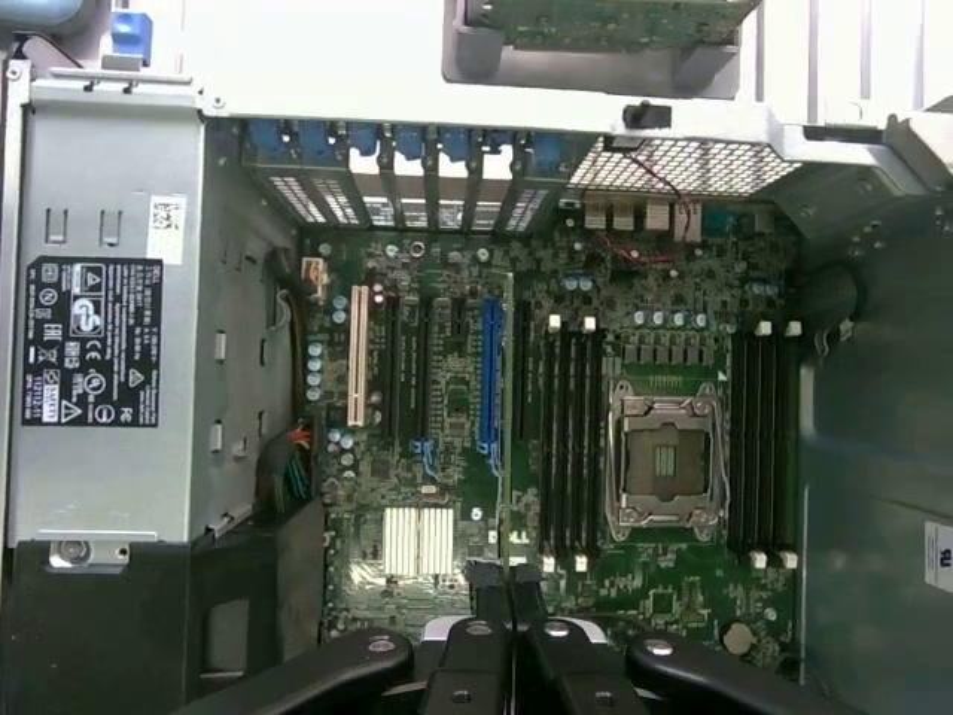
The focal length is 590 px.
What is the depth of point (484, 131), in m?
0.260
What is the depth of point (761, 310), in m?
0.386
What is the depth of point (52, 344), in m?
0.219
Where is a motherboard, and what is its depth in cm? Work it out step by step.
Pixel: (524, 398)
Opposite edges: (312, 433), (781, 435)
Apparent size = sqrt((781 - 312)^2 + (435 - 433)^2) = 469 px
Actual size: about 30.0 cm
Distance = focal length * actual size / apparent size = 590 * 30.0 / 469 = 37.7 cm
